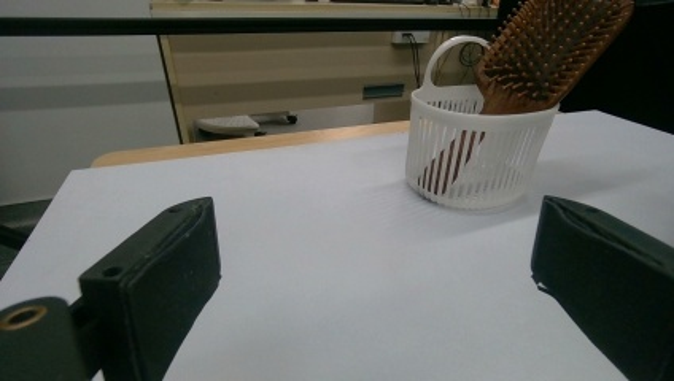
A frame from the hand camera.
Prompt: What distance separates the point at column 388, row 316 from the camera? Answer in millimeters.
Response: ~217 mm

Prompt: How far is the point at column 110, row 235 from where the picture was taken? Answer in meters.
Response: ~0.279 m

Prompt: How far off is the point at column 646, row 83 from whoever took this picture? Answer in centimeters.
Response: ~81.5 cm

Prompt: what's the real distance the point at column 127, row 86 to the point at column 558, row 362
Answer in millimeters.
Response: ~1397 mm

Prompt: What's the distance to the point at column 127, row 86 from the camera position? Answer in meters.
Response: ~1.196 m

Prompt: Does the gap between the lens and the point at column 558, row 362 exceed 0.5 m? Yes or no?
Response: no

